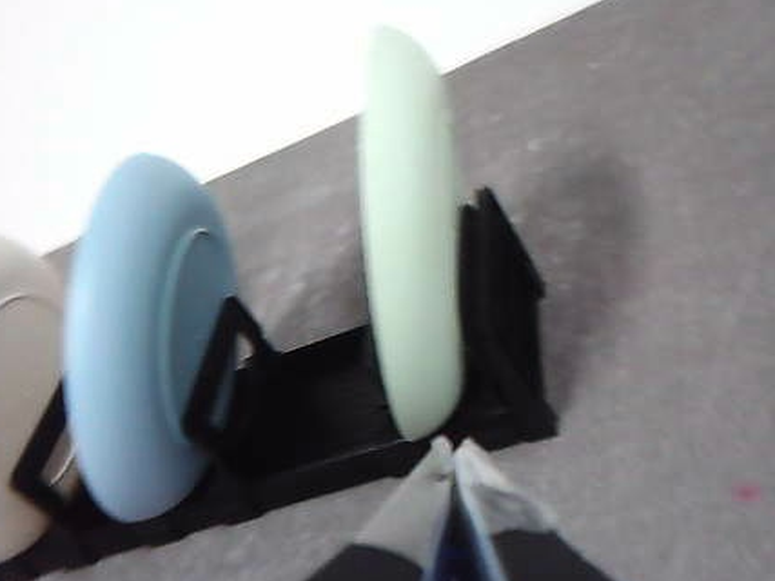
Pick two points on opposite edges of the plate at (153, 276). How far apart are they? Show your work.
Actual size ≈ 18.2 cm
Edges: (114, 519), (172, 164)
Apparent size = √((172 - 114)² + (519 - 164)²) = 360 px
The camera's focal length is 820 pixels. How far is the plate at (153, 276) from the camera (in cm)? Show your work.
Depth = focal length · actual size / apparent size = 820 · 18.2 / 360 = 41.5 cm
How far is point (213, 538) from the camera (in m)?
0.467
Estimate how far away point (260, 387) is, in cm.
50.8
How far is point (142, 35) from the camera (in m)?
0.759
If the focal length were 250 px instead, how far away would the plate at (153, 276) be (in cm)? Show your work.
Depth = focal length · actual size / apparent size = 250 · 18.2 / 360 = 12.6 cm
